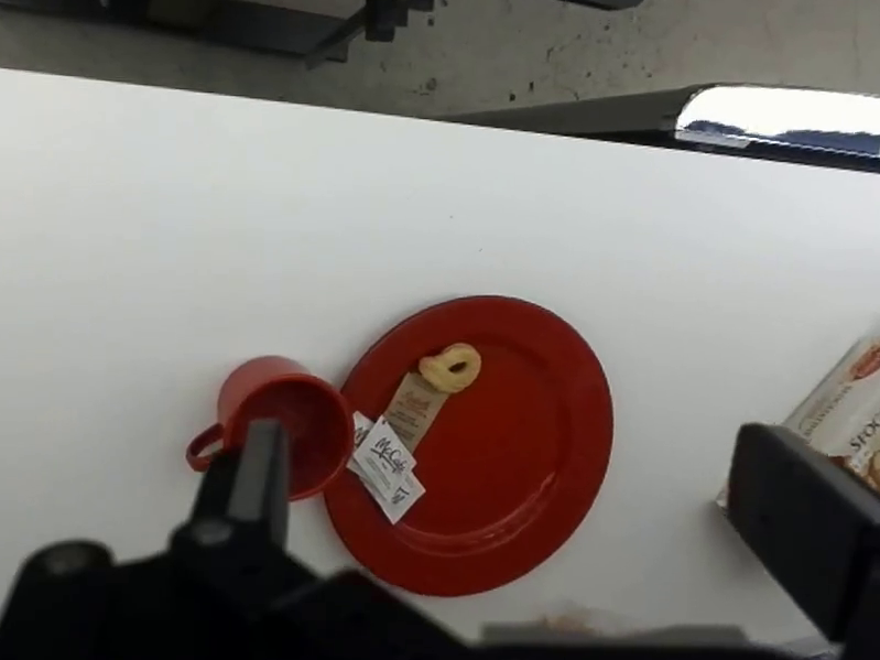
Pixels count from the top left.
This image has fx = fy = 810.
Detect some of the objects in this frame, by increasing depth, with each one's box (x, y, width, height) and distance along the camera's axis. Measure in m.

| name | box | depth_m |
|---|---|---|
| white sugar packet | [347, 412, 78, 111] | 0.641 |
| red plate | [325, 296, 288, 300] | 0.691 |

